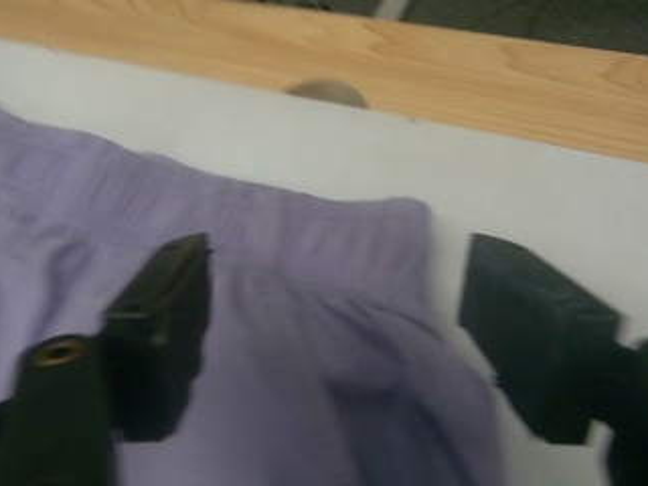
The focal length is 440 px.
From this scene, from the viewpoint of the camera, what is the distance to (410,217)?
0.526 ft

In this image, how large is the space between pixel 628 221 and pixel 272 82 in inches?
7.05

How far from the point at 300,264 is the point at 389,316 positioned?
37 mm

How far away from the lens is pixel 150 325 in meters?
0.06

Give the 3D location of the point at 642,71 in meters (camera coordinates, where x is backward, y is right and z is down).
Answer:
(-0.236, 0.162, -0.088)

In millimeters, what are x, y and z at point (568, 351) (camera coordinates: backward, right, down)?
(-67, 36, 16)

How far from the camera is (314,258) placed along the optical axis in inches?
5.84

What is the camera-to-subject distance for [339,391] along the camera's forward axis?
0.352 ft

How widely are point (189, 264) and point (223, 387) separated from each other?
0.04 meters

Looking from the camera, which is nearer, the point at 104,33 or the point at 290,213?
the point at 290,213

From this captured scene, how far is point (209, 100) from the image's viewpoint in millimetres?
208

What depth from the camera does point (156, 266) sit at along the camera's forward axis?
0.262 feet

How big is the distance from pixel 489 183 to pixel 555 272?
10.3 centimetres

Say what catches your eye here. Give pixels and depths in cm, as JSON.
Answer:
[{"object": "waistband", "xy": [371, 237], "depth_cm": 15.5}]

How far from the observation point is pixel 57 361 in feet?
0.19

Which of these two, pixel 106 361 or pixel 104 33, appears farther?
pixel 104 33

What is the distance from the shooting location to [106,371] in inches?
2.42

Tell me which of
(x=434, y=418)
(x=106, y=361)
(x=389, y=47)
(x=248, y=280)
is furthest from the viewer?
(x=389, y=47)
